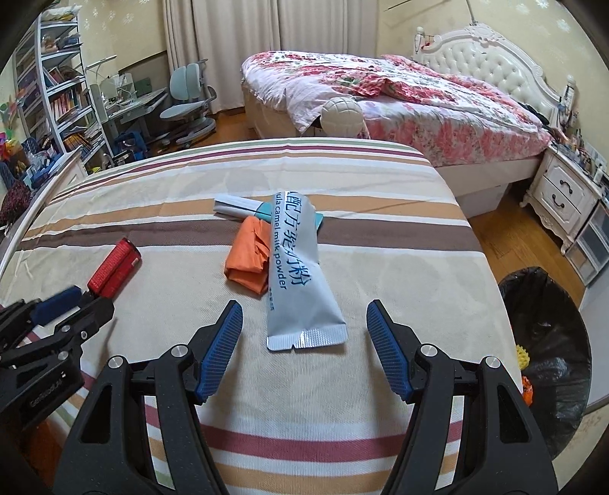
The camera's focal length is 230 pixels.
Where in the image can you see the silver milk-powder sachet? If something is missing from the image, reply "none". -> <295, 266>
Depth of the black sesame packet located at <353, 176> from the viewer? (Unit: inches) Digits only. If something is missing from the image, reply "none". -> none
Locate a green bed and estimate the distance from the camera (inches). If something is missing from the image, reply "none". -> none
What is the depth value of the floral bed located at <399, 102>? (Unit: inches) Digits only. If something is missing from the image, reply "none". -> 19.7
